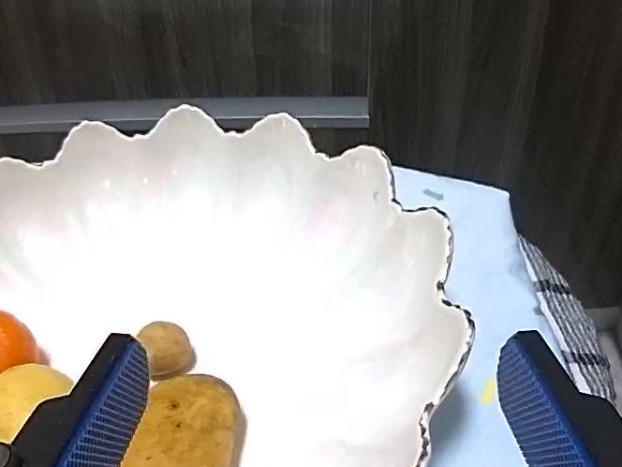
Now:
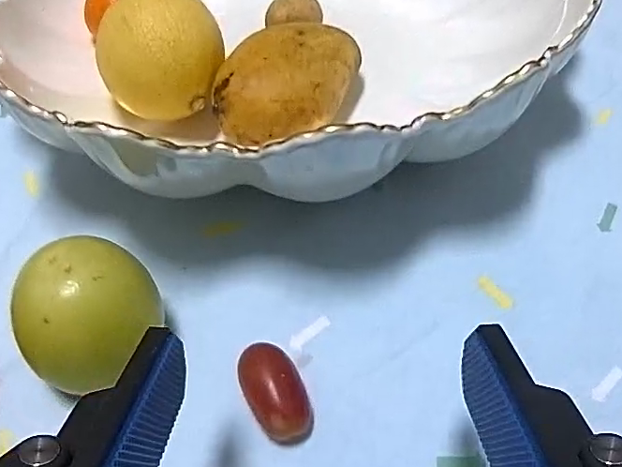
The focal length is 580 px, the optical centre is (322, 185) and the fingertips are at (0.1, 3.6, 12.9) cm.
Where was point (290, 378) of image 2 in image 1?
out of view
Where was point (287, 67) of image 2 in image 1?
[171, 466]
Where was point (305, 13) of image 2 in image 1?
[173, 354]
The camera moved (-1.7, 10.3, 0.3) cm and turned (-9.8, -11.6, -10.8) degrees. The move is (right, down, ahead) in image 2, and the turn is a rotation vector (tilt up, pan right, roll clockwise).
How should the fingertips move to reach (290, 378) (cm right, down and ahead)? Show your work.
Same point in image 1: out of view, so can't triangulate
Depth by eye ≈ 15.7 cm
Right of the camera ≈ -0.9 cm
Down from the camera ≈ 5.4 cm
From the fingertips = (right, down, depth) − fingertips = (-0.9, 5.4, 15.7) − (0.1, 3.6, 12.9) = (-1.0, 1.8, 2.8) cm
Would the fingertips close on that exact spot? no
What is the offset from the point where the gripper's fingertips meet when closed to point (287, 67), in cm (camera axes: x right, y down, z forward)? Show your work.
Same point in image 1: (171, 466)
Lens distortion: too large to triangulate
Depth by eye ≈ 21.0 cm
Right of the camera = (x − centre x) × depth ÷ focal length = (287 − 322) × 21.0 ÷ 580 = -1.3 cm
Down from the camera = (y − centre y) × depth ÷ focal length = (67 − 185) × 21.0 ÷ 580 = -4.3 cm
From the fingertips = (right, down, depth) − fingertips = (-1.3, -4.3, 21.0) − (0.1, 3.6, 12.9) = (-1.4, -7.9, 8.1) cm
Would the fingertips close on that exact spot? no
